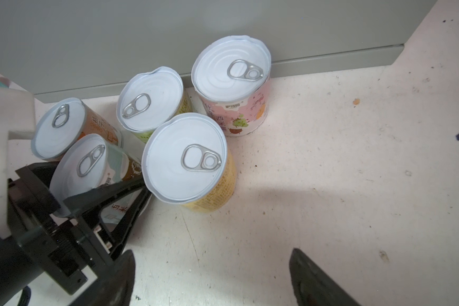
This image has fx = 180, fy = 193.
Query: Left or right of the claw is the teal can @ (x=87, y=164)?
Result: left
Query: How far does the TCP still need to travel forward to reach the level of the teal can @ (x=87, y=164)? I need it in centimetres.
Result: 8.6 cm
